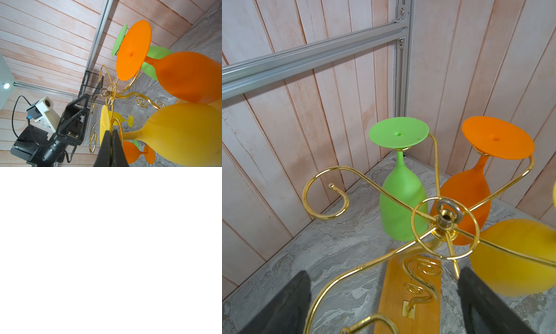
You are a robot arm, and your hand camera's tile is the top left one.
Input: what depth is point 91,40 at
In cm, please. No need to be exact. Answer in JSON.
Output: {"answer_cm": 52}
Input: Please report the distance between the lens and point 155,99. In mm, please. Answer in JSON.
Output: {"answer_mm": 499}
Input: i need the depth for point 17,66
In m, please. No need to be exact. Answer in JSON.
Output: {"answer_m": 0.70}
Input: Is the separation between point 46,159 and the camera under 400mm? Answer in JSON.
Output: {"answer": true}
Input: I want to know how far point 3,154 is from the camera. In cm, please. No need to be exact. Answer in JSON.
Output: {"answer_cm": 63}
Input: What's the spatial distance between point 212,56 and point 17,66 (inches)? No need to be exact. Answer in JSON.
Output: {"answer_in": 44}
